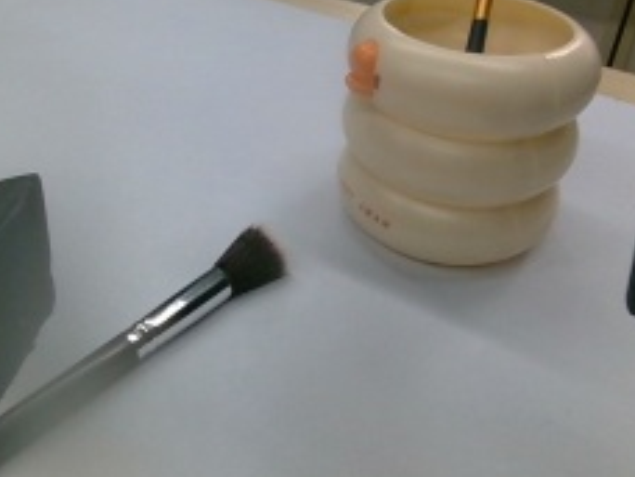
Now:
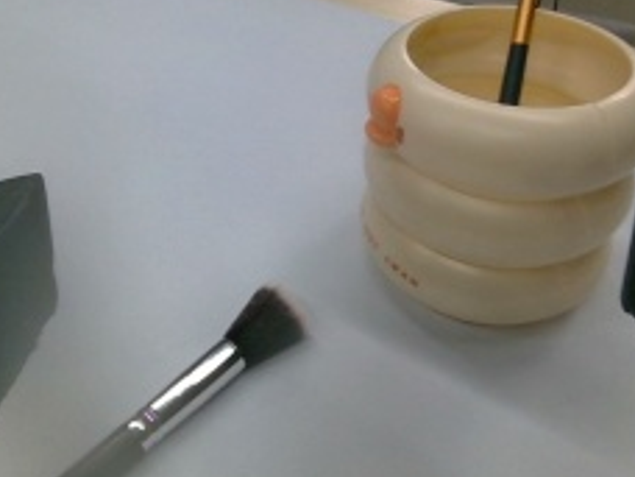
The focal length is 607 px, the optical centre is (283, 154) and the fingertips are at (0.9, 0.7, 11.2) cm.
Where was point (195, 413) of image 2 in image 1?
[187, 329]
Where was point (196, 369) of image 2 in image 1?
[188, 292]
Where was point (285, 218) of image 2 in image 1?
[268, 181]
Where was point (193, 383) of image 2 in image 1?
[185, 303]
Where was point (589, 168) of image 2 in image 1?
[537, 111]
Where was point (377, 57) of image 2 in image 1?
[356, 23]
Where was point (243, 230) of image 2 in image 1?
[229, 189]
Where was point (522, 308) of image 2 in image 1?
[482, 248]
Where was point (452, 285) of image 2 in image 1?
[420, 226]
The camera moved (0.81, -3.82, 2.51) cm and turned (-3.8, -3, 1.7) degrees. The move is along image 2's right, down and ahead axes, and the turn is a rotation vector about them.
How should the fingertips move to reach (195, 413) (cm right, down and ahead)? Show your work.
Same point in image 1: (187, 329)
Lens distortion: small
With the camera's turn undone = (187, 329) rotated by (3.8, 3, -1.7) degrees = (225, 287)
Parallax in y = 287 − 413 = -126 px
Pixels from centre = 287 − 154 = 133 px
Depth = (focal length × move down − pixels from centre × move ahead) ÷ parallax = (607 × (-3.82) − 133 × 2.51) ÷ (-126) = (-2318.74 − 333.83) ÷ (-126) = -2652.57 ÷ (-126) = 21.1 cm
Right of the camera = (x − centre x) × depth ÷ focal length = (195 − 283) × 21.1 ÷ 607 = -3.1 cm
Down from the camera = (y − centre y) × depth ÷ focal length = (413 − 154) × 21.1 ÷ 607 = 9.0 cm
From the fingertips = (right, down, depth) − fingertips = (-3.1, 9.0, 21.1) − (0.9, 0.7, 11.2) = (-4.0, 8.3, 9.9) cm
Between the fingers? no
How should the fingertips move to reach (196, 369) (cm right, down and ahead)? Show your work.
Same point in image 1: (188, 292)
Lens distortion: small
With the camera's turn undone = (188, 292) rotated by (3.8, 3, -1.7) degrees = (225, 252)
Parallax in y = 252 − 369 = -117 px
Pixels from centre = 252 − 154 = 98 px
Depth = (focal length × move down − pixels from centre × move ahead) ÷ parallax = (607 × (-3.82) − 98 × 2.51) ÷ (-117) = (-2318.74 − 245.98) ÷ (-117) = -2564.72 ÷ (-117) = 21.9 cm
Right of the camera = (x − centre x) × depth ÷ focal length = (196 − 283) × 21.9 ÷ 607 = -3.1 cm
Down from the camera = (y − centre y) × depth ÷ focal length = (369 − 154) × 21.9 ÷ 607 = 7.8 cm
From the fingertips = (right, down, depth) − fingertips = (-3.1, 7.8, 21.9) − (0.9, 0.7, 11.2) = (-4.0, 7.1, 10.7) cm
Between the fingers? no
